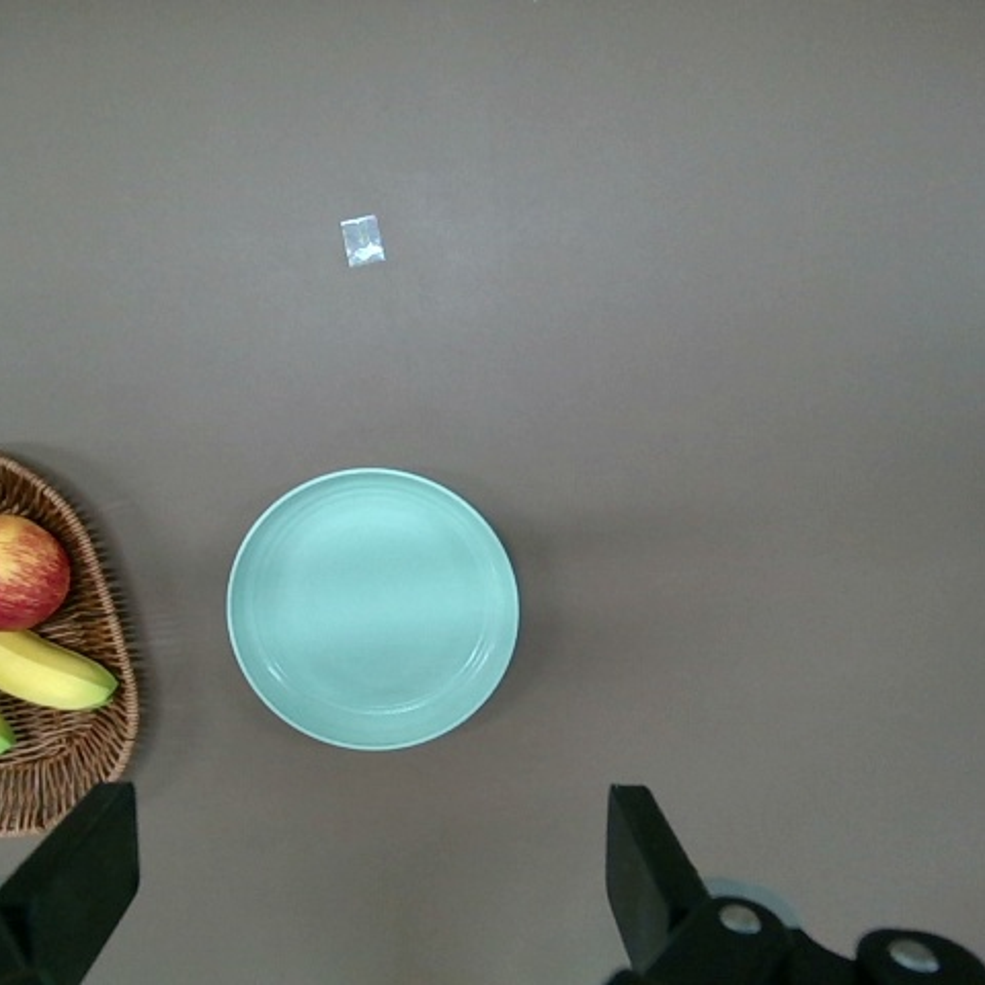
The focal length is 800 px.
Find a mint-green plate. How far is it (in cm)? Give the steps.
Location: (370, 589)
Endpoints: (228, 609), (518, 609)
Size in the image = 518 − 228 = 290 px
Physical size ≈ 19.7 cm
Distance from the camera = focal length × physical size / size in the image = 800 × 19.7 / 290 = 54.3 cm
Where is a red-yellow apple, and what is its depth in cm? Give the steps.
Location: (5, 569)
Endpoints: (2, 516), (2, 628)
Size in the image = 628 − 516 = 112 px
Physical size ≈ 7.1 cm
Distance from the camera = focal length × physical size / size in the image = 800 × 7.1 / 112 = 50.7 cm
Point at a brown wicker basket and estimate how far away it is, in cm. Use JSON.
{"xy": [19, 791], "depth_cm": 57.2}
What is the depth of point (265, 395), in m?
0.54
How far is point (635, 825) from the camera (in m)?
0.13
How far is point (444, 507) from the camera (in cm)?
54.1
